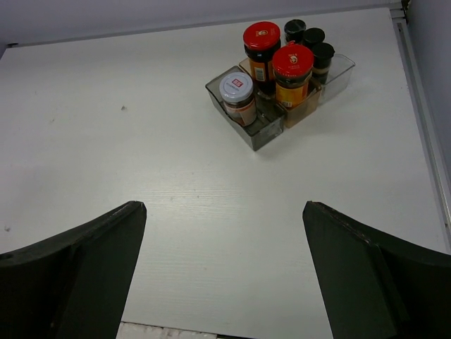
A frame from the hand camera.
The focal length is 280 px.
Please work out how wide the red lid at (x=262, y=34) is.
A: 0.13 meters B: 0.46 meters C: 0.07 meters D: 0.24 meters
C
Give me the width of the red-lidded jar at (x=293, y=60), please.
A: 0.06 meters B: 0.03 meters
A
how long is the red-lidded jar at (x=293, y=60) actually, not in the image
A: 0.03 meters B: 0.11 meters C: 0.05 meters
B
